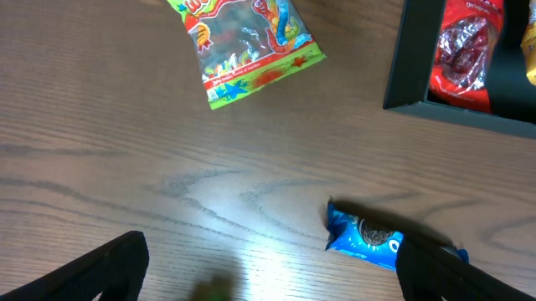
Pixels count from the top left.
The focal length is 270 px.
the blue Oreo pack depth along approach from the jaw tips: 6.1 inches
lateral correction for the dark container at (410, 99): right by 5.5 inches
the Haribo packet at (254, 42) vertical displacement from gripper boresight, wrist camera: up by 1.9 inches
